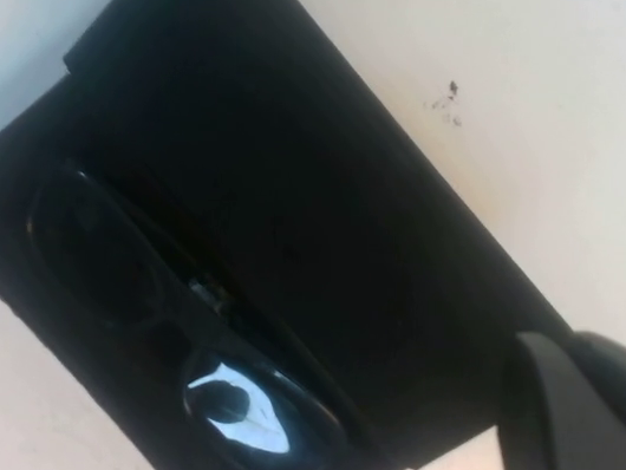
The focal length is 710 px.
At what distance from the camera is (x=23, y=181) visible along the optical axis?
23.1 centimetres

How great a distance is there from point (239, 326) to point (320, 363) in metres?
0.030

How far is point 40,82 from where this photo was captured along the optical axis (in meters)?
0.273

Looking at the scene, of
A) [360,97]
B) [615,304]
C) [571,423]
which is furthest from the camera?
[615,304]

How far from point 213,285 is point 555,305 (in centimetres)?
13.3

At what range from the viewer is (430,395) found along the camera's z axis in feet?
0.770

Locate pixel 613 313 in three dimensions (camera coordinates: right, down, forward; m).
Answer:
(0.115, 0.030, 0.280)

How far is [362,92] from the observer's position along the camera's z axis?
8.34 inches

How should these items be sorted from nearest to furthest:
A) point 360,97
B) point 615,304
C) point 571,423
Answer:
point 571,423, point 360,97, point 615,304

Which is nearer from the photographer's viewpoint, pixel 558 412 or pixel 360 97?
pixel 558 412

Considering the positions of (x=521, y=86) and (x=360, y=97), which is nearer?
(x=360, y=97)

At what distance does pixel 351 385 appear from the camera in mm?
238

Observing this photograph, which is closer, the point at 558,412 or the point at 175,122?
the point at 558,412

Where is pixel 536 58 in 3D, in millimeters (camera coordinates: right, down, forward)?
(85, -67, 281)

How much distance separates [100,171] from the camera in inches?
9.10

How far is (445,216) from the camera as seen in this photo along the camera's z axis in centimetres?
21.7

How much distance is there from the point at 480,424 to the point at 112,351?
12.4cm

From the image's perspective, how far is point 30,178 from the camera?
231mm

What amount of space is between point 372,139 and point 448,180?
0.240ft

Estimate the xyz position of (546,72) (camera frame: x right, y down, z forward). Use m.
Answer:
(0.089, -0.062, 0.281)

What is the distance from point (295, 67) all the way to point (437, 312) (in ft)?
0.284

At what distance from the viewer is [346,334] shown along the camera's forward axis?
23.3 centimetres

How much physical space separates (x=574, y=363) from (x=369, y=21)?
20.2 centimetres
